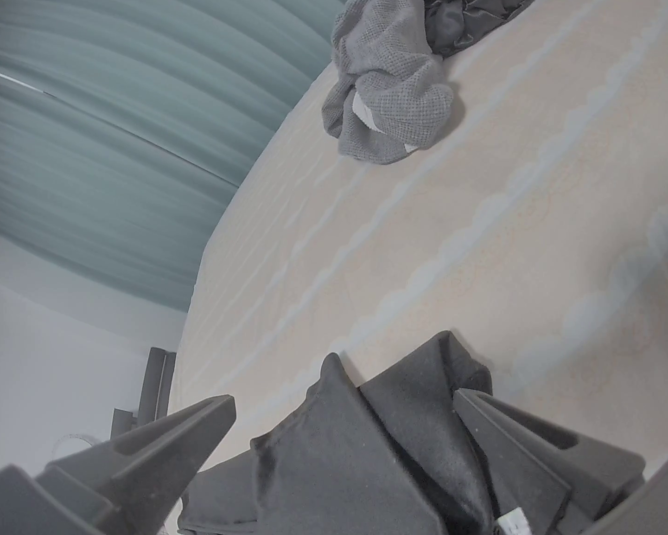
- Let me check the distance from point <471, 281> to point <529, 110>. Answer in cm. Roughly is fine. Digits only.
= 13
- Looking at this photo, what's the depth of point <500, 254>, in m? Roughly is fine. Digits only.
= 0.11
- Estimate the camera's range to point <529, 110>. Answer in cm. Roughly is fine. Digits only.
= 12
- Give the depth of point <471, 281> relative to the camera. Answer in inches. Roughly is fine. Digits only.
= 5
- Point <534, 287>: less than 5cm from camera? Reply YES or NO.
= NO
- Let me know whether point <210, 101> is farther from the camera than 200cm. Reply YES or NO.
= NO
